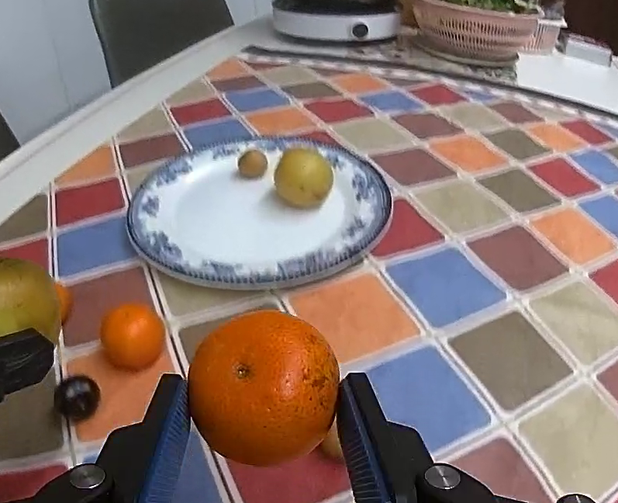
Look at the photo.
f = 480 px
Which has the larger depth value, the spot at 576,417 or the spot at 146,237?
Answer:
The spot at 146,237.
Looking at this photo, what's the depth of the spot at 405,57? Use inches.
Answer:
About 29.7 in.
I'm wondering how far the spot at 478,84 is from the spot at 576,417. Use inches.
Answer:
About 21.7 in.
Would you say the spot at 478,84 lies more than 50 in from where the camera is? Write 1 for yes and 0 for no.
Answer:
0
